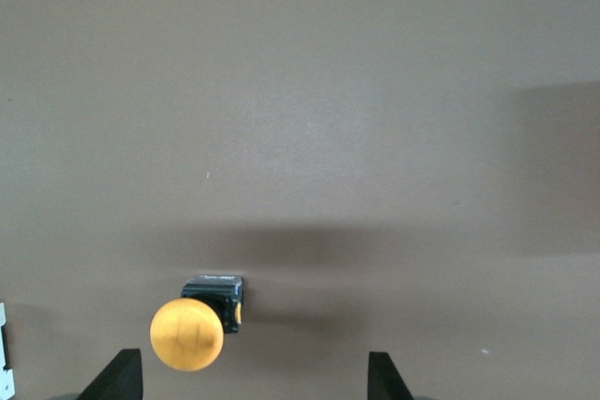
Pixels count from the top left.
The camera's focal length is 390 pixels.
1. Can you tell how far the yellow button @ (187, 333) is from the camera in cm? Leave out the unit.
19.8
2. Is the yellow button @ (187, 333) to your left, gripper-wise? Write 1 for yes and 0 for no.
1
